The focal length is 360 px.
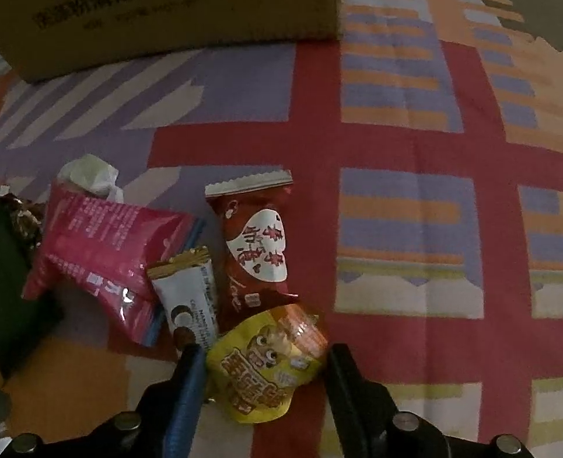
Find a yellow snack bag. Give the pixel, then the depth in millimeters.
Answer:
(267,372), 110 millimeters

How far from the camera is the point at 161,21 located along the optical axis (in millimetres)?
172

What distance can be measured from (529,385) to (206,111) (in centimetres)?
19.7

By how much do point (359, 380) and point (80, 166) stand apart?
0.161 m

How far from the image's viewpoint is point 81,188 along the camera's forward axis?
0.156 metres

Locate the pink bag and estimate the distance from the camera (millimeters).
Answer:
(112, 252), 128 millimeters

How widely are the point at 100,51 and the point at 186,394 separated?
0.212 metres

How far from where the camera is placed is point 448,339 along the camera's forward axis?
0.403ft

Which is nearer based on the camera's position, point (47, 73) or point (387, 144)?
point (387, 144)

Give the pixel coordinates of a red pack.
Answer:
[258, 246]

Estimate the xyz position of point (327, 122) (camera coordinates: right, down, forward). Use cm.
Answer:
(2.2, -5.0, 16.5)

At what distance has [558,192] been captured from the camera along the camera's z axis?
14.0 cm

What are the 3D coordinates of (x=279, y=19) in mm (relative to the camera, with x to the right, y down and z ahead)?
(0, -113, 171)

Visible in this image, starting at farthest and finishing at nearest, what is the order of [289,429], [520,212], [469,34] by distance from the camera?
[469,34]
[520,212]
[289,429]

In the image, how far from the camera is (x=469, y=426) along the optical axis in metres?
0.109

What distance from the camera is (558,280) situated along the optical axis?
12.5cm

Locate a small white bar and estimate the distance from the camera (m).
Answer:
(184, 302), 0.129 m

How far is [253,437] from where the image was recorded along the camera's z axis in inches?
4.59

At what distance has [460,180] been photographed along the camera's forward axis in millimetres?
147

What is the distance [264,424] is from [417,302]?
7.4 centimetres

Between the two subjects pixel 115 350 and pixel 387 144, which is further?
pixel 387 144
